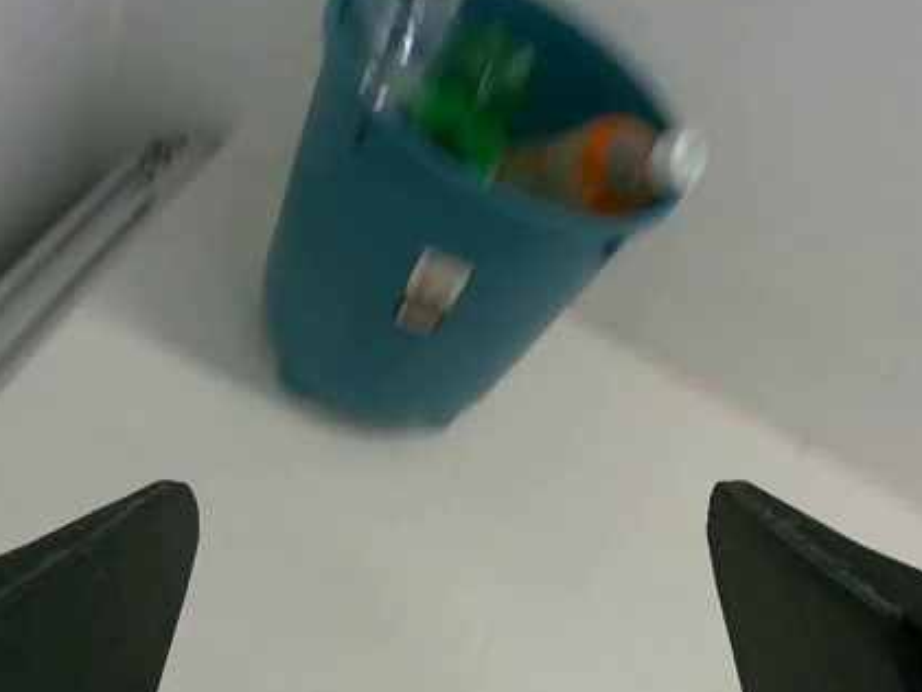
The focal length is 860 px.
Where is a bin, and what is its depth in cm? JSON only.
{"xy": [382, 217], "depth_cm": 47.8}
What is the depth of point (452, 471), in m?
0.658
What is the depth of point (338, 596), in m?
0.562
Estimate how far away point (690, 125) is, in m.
0.692
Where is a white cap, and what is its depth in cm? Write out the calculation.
Pixel: (680, 156)
Edges: (662, 191), (691, 132)
Apparent size = √((691 - 662)² + (191 - 132)²) = 66 px
Real size ≈ 4.1 cm
Depth = focal length × real size / apparent size = 860 × 4.1 / 66 = 53.4 cm
